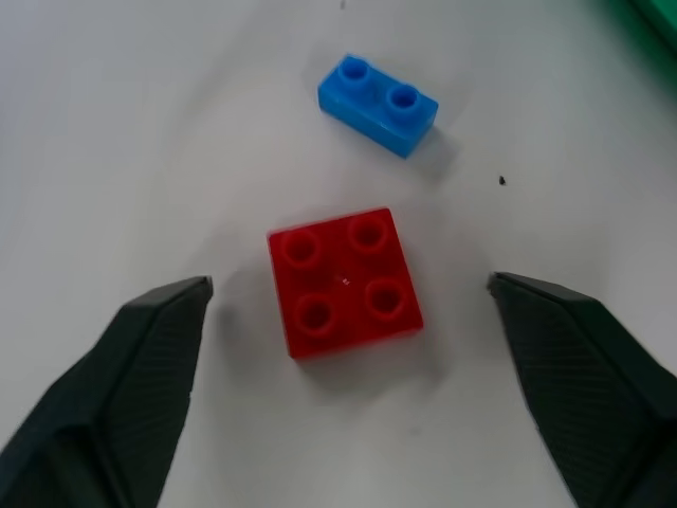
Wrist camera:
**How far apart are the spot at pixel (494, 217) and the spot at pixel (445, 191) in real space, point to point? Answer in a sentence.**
The distance is about 0.016 meters.

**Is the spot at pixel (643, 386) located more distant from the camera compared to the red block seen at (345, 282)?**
no

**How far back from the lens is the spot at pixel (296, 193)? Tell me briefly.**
0.131 meters.

